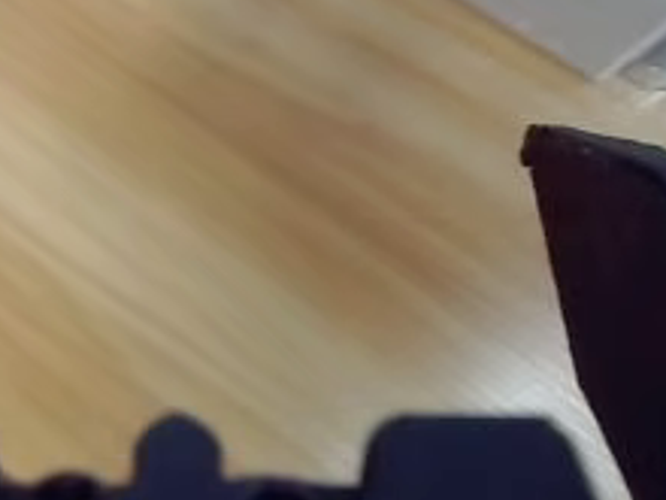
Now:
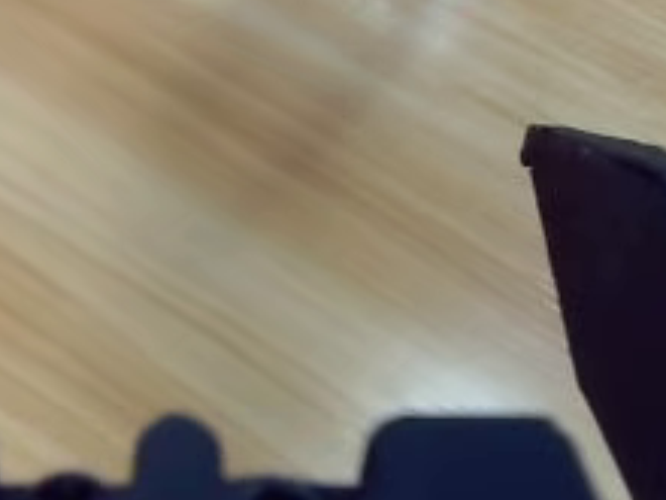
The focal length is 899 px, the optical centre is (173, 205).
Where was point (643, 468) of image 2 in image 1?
on the gripper
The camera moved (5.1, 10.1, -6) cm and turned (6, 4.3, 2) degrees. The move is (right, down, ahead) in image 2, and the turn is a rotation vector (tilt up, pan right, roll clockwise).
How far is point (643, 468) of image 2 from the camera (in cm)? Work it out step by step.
Match in image 1: it moves with the camera, so can't triangulate
Depth ≈ 9.7 cm
